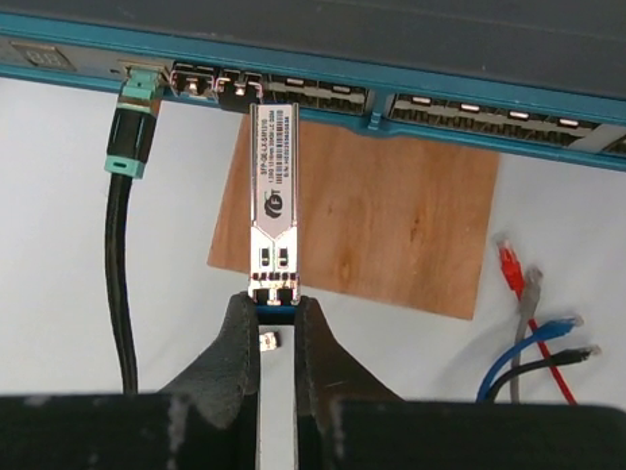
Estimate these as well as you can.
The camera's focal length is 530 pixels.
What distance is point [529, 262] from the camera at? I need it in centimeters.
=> 44 cm.
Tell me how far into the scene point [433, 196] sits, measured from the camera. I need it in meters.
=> 0.44 m.
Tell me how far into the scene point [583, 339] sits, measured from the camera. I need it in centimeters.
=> 43 cm.
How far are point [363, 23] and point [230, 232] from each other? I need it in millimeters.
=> 310 mm.
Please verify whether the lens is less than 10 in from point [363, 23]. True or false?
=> True.
